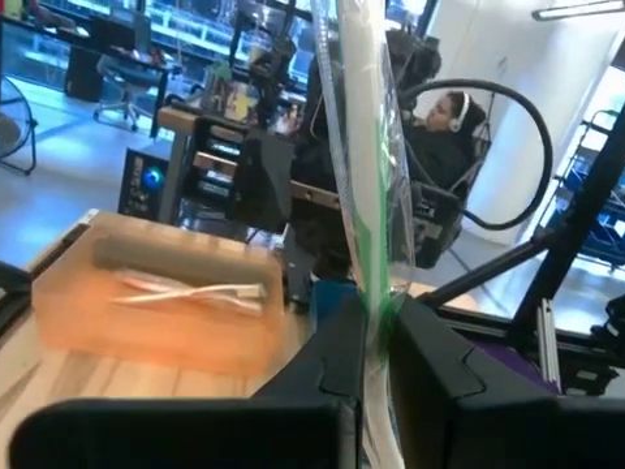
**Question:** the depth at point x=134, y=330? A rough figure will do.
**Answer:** 18 in

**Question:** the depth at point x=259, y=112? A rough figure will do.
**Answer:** 79 in

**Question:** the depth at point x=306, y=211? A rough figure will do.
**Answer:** 13 in

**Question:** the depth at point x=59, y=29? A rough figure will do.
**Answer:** 144 in

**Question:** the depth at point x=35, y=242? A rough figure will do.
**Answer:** 85 in

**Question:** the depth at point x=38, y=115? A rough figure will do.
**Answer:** 149 in

